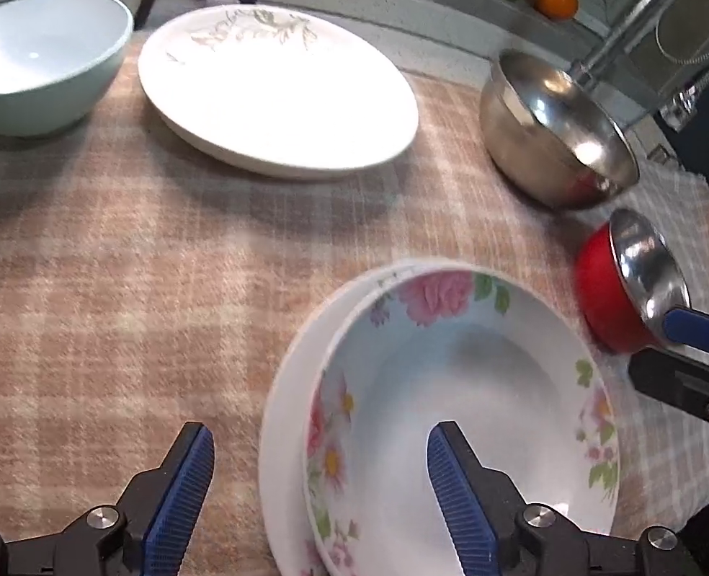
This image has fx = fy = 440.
[request] If I'm looking through this camera, how far away is the spot at (346, 401)?
A) 0.165 metres B) 0.023 metres C) 0.086 metres D) 0.044 metres
[reply] A) 0.165 metres
[request] Check which of the spot at (397, 163) and the spot at (83, 220) is farther from the camera.
A) the spot at (83, 220) B) the spot at (397, 163)
[reply] B) the spot at (397, 163)
[request] Not the pixel distance, the real one: how far is the spot at (346, 401) from the spot at (397, 163)?
A) 0.250 metres B) 0.178 metres C) 0.127 metres
[reply] B) 0.178 metres
[request] Distance from camera: which is greater, the spot at (250, 323) or the spot at (609, 364)?
A) the spot at (250, 323) B) the spot at (609, 364)
[reply] B) the spot at (609, 364)
[request] For this image, is the spot at (284, 450) less than 0.3 metres away from the camera?
A) No B) Yes
[reply] B) Yes
[request] So how far away from us is the spot at (216, 271) in this picture?
A) 0.291 metres B) 0.204 metres C) 0.143 metres D) 0.100 metres
[reply] B) 0.204 metres
